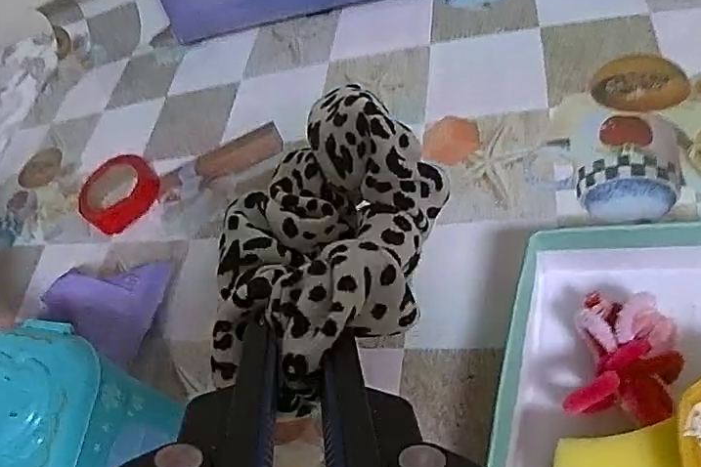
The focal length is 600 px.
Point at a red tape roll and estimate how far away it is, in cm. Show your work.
Position in the image: (121, 191)
Opposite edges: (89, 222), (148, 163)
Span in the image = √((148 - 89)² + (222 - 163)²) = 83 px
Physical span ≈ 5.5 cm
Depth = focal length × physical span / span in the image = 600 × 5.5 / 83 = 39.8 cm
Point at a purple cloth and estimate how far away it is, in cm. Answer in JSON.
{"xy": [109, 291], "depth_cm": 30.9}
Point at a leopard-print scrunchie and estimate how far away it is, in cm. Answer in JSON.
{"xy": [329, 218], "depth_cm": 14.0}
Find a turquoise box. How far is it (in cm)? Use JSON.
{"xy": [45, 415], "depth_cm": 20.0}
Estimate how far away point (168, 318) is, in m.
0.317
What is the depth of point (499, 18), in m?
0.335
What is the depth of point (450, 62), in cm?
33.2
